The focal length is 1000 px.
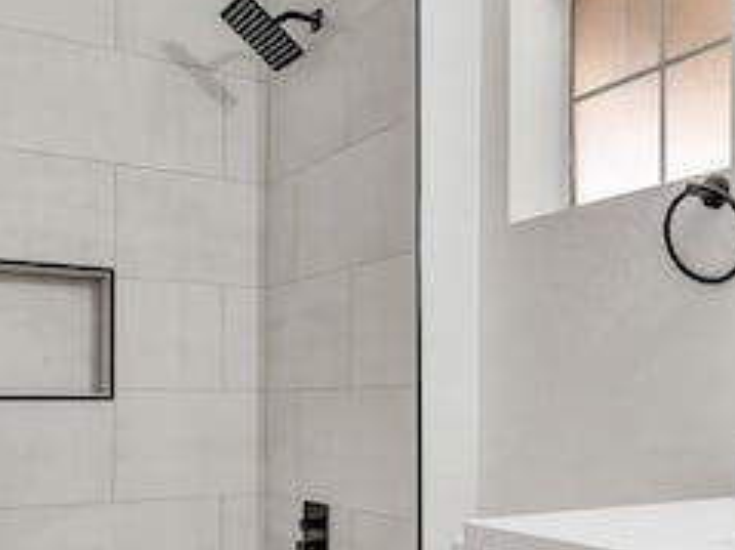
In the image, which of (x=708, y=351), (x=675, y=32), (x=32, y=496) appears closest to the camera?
(x=708, y=351)

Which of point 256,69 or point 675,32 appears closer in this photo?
point 675,32

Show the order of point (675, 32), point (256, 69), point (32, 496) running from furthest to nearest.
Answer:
point (256, 69), point (32, 496), point (675, 32)

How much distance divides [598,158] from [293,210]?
36.5 inches

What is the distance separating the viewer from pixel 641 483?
1.78m

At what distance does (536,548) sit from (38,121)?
1943mm

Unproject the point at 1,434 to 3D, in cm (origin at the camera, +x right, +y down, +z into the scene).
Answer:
(-89, 40, 250)

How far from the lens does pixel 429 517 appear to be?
2.16 m

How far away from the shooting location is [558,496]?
1.99 meters

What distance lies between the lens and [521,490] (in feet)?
6.91

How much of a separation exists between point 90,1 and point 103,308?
31.0 inches

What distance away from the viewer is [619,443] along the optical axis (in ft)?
6.02

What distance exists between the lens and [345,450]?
245 centimetres

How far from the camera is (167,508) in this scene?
2677mm

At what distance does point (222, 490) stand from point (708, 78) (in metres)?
1.67

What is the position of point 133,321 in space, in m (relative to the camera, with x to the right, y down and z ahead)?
(-0.61, 0.13, 2.68)

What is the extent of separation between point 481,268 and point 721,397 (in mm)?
764

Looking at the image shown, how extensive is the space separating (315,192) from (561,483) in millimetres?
1073

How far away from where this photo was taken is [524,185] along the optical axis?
2201 millimetres

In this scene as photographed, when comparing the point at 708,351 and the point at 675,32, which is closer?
the point at 708,351

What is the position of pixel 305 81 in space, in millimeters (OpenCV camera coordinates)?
(-156, -505, 2777)

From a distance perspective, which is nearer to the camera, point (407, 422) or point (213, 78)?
point (407, 422)

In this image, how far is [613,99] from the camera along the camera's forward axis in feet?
6.99
